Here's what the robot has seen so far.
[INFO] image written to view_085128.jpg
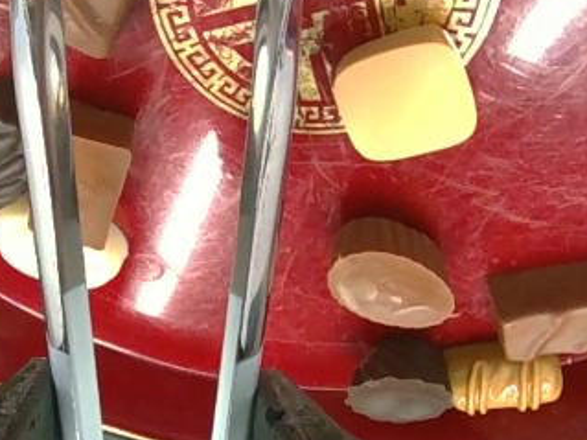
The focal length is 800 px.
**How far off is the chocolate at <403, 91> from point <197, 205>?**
6.7 centimeters.

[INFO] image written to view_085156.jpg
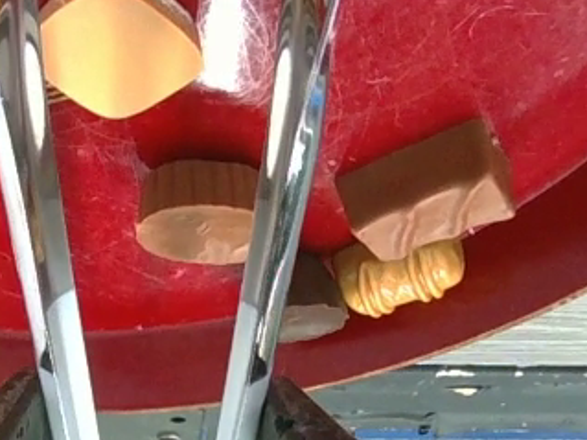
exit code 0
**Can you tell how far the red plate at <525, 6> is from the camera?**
15.7 centimeters.

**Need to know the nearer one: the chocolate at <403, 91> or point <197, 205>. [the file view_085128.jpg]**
The chocolate at <403, 91>.

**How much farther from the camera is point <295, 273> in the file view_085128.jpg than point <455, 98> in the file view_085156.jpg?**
5.3 centimeters.

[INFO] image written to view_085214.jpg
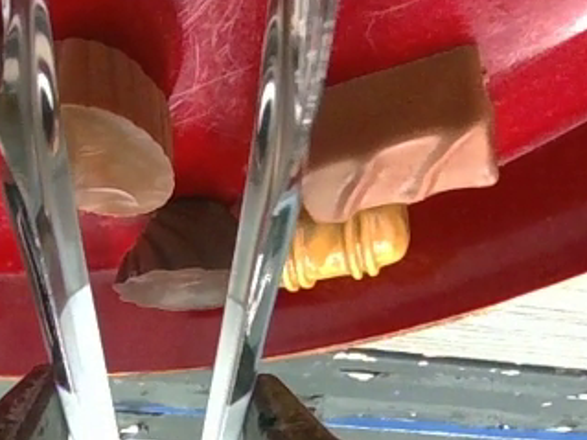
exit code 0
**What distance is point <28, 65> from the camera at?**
9.6 centimeters.

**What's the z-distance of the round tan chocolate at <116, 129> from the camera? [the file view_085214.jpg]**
11.9 centimeters.

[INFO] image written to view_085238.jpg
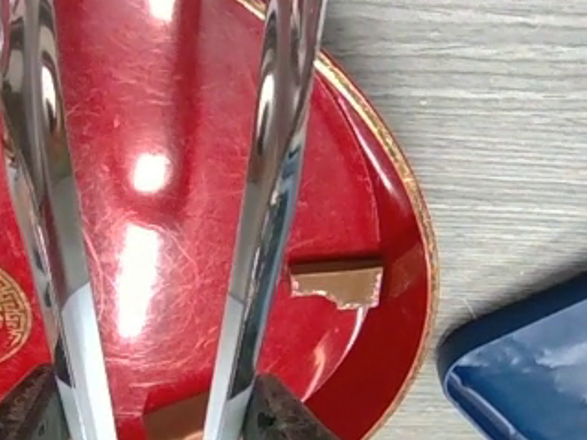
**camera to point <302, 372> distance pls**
27.9 centimeters.

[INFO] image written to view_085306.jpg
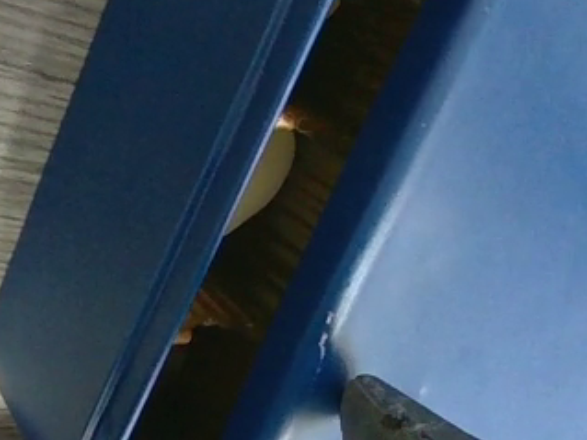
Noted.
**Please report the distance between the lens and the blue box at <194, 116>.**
13.5 centimeters.

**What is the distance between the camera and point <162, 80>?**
14.4 centimeters.

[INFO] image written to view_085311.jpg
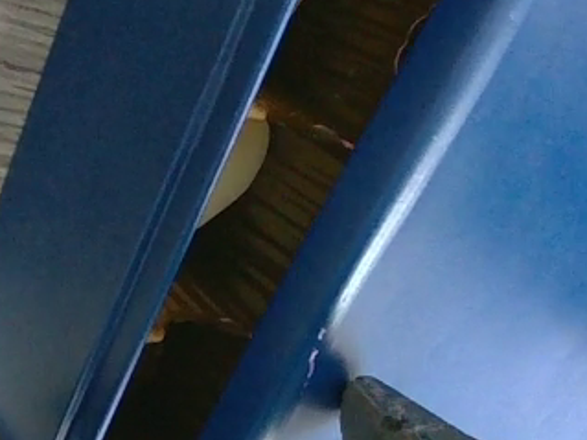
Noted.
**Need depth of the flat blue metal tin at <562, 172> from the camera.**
15.8 centimeters.

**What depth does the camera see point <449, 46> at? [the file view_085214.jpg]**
13.5 centimeters.

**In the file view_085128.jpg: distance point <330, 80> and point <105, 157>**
5.4 centimeters.

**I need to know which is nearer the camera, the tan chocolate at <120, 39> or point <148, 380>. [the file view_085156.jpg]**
The tan chocolate at <120, 39>.

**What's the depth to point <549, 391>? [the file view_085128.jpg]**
23.5 centimeters.

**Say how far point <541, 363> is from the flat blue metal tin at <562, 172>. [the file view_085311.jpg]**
5.7 centimeters.

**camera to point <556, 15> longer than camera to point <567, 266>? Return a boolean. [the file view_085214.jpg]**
False

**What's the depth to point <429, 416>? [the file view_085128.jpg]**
24.4 centimeters.

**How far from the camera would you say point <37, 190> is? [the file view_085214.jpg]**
10.4 centimeters.

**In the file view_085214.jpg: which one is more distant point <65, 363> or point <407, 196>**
Point <407, 196>.

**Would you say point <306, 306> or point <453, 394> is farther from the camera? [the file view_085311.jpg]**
Point <453, 394>.

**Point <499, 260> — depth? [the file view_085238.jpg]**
25.2 centimeters.

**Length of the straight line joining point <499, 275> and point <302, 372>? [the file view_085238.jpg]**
7.3 centimeters.

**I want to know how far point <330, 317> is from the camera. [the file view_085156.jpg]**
21.4 centimeters.

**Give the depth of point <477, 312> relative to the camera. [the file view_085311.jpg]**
16.3 centimeters.

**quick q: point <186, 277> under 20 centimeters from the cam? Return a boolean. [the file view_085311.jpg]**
True

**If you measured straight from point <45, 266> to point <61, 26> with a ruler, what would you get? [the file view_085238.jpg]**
7.1 centimeters.

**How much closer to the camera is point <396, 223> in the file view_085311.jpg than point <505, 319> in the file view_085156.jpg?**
7.6 centimeters.

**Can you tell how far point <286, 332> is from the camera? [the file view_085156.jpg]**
22.3 centimeters.

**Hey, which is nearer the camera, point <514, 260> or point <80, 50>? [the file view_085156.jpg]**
Point <80, 50>.

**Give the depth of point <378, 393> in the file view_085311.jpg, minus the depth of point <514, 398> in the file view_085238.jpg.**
-17.9 centimeters.

